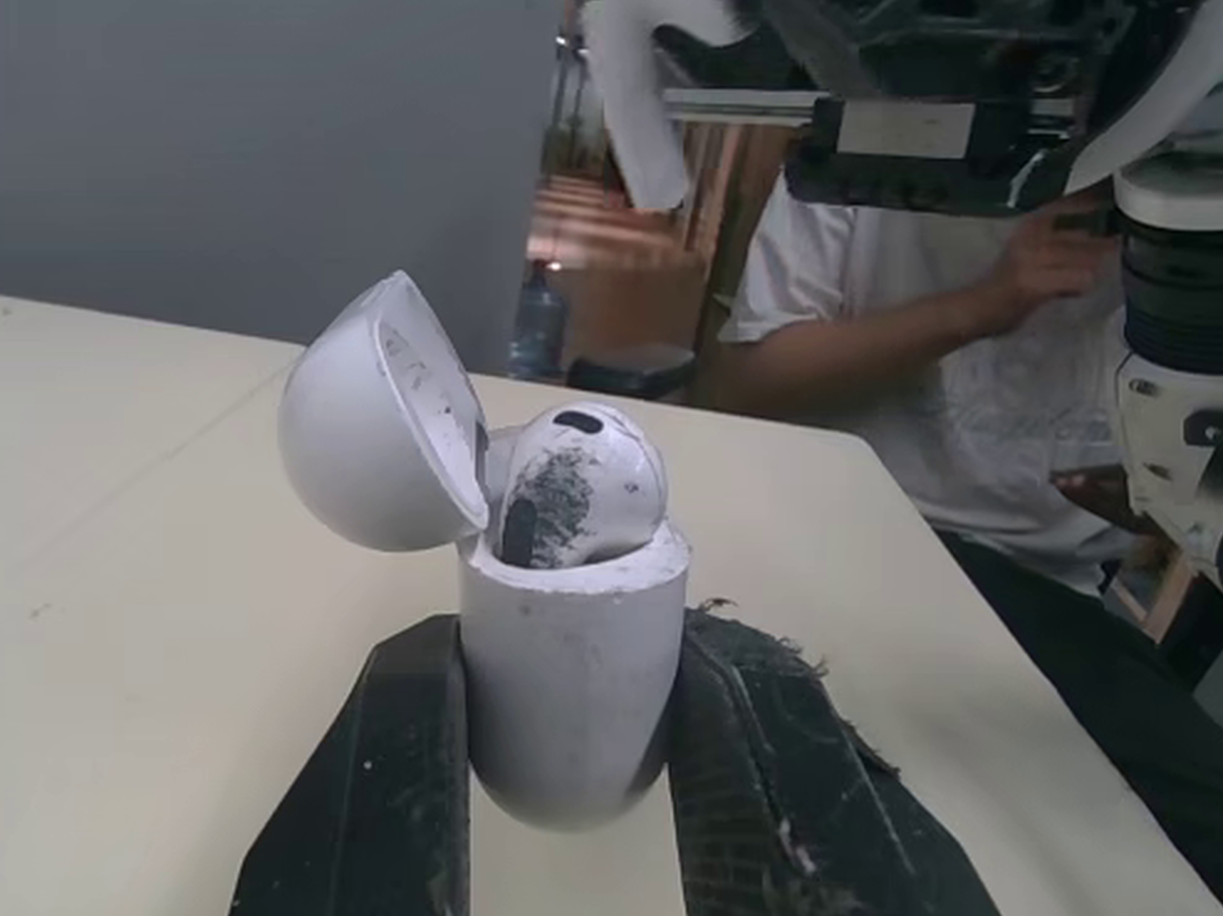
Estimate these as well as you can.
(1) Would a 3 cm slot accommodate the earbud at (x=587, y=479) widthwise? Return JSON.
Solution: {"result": true}
